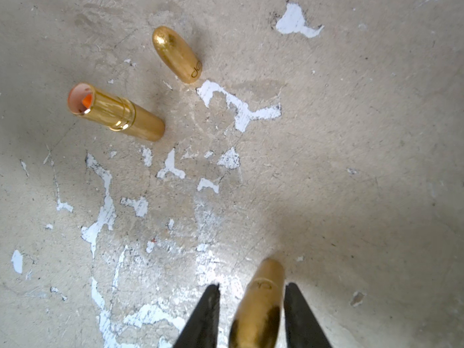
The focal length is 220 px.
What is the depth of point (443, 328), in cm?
12.3
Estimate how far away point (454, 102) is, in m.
0.131
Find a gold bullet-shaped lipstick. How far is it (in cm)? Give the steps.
Pixel: (256, 318)
Endpoints: (237, 309), (279, 320)
Size in pixels = sqrt((279 - 237)**2 + (320 - 309)**2) = 43 px
True size ~ 1.7 cm
Distance = focal length * true size / size in pixels = 220 * 1.7 / 43 = 8.7 cm
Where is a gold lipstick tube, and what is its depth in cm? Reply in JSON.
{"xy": [92, 104], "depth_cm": 11.0}
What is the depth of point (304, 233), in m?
0.141
